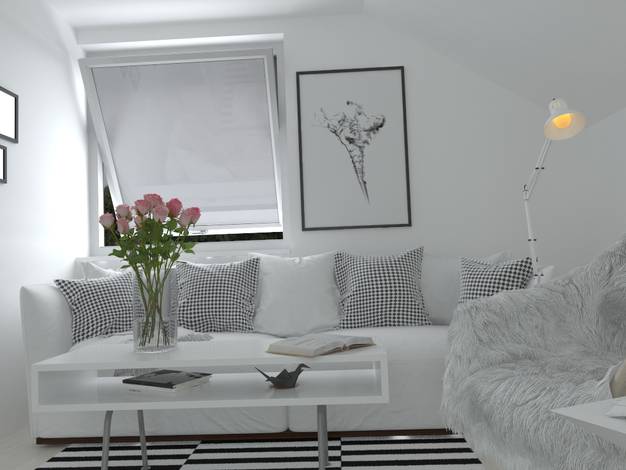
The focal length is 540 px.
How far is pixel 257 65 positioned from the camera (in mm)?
3610

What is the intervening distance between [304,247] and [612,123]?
78.7 inches

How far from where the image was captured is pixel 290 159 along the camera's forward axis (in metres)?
3.63

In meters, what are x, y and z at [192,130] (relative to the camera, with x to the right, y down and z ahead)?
(-0.85, -0.74, 3.82)

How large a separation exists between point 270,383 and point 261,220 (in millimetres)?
2210

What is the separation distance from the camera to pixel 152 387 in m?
1.93

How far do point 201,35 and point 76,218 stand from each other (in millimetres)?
1499

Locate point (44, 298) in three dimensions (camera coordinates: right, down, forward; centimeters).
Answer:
(-133, 32, 268)

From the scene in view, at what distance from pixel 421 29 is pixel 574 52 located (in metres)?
0.99

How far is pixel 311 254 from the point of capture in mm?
3590

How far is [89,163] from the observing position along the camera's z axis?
3836 millimetres

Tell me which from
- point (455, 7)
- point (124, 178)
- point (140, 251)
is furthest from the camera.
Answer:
point (124, 178)

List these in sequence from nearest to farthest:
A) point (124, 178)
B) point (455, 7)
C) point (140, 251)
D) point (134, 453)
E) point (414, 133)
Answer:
1. point (140, 251)
2. point (134, 453)
3. point (455, 7)
4. point (414, 133)
5. point (124, 178)

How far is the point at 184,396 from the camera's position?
6.19ft

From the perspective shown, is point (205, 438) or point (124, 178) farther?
point (124, 178)

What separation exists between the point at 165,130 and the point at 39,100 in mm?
844

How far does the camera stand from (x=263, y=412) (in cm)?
248

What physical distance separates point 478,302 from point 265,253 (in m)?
1.92

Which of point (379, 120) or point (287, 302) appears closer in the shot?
point (287, 302)

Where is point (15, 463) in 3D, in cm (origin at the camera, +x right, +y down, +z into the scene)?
(-130, 100, 236)

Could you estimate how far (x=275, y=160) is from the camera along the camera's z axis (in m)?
3.89

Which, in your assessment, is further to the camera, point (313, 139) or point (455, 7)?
point (313, 139)

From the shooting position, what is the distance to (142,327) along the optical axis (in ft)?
6.57
